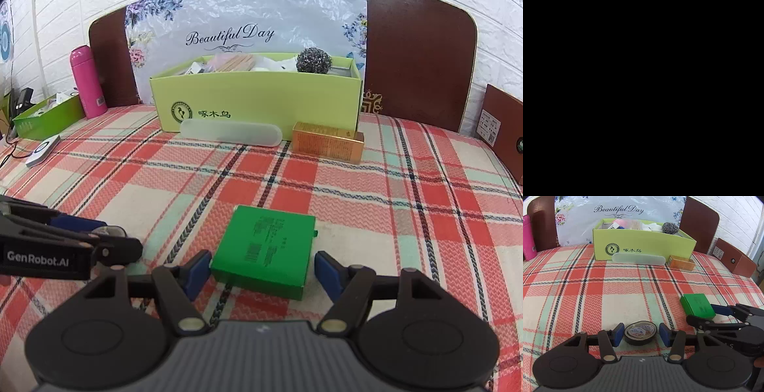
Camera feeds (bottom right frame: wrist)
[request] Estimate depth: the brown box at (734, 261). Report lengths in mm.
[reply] Roughly 367mm
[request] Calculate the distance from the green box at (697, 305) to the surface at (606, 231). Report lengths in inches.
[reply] Roughly 9.9in
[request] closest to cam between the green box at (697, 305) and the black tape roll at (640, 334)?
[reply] The black tape roll
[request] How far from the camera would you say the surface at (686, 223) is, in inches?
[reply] Roughly 14.3in
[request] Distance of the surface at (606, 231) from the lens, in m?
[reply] Roughly 0.213m
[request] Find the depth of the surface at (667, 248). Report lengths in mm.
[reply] Roughly 277mm
